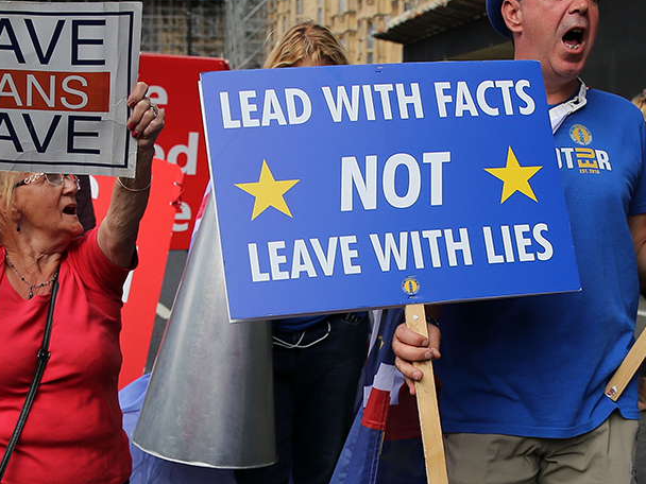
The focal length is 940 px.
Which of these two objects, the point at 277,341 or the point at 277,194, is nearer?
the point at 277,194

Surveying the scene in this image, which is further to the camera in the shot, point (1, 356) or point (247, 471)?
point (247, 471)

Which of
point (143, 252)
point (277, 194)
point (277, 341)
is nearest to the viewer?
point (277, 194)

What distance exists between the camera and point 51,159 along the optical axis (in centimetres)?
226

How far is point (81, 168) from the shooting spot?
88.7 inches

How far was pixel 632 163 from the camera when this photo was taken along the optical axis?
235cm

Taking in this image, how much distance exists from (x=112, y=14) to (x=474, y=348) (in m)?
1.16

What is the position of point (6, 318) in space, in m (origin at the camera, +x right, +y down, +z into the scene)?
(-0.76, 0.19, 2.37)

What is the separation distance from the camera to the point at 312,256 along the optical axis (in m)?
2.06

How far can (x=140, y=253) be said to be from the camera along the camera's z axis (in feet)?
14.5

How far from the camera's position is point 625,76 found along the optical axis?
15.0 meters

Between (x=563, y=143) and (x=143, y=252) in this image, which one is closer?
(x=563, y=143)

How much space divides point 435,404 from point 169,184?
8.72ft

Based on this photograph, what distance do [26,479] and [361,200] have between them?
1.05 meters

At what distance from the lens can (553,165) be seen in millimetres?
2178

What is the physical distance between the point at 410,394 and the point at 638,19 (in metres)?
13.6

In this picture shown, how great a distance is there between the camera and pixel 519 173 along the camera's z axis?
2.17 m

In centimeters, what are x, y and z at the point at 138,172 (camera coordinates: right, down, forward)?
(-43, -16, 229)

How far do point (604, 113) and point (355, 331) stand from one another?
44.5 inches

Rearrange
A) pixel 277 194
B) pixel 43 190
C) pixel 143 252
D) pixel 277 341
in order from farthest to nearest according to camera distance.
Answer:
pixel 143 252 > pixel 277 341 > pixel 43 190 > pixel 277 194

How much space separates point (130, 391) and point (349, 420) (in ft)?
3.09

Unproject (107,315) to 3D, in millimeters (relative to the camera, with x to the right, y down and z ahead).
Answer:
(-543, 189, 2466)

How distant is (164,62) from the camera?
4.57 meters
